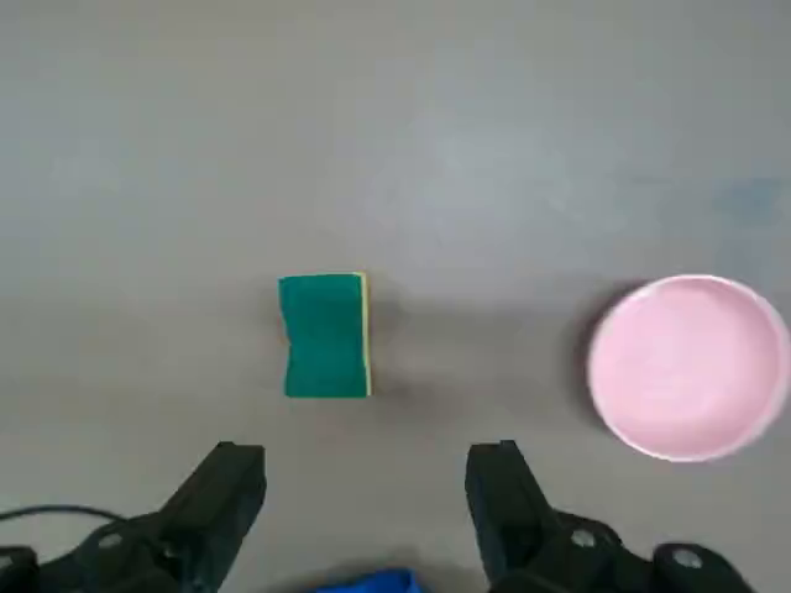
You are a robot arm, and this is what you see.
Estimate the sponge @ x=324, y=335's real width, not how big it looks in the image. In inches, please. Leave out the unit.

2.6

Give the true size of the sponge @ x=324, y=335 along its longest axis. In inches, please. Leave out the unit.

4.0

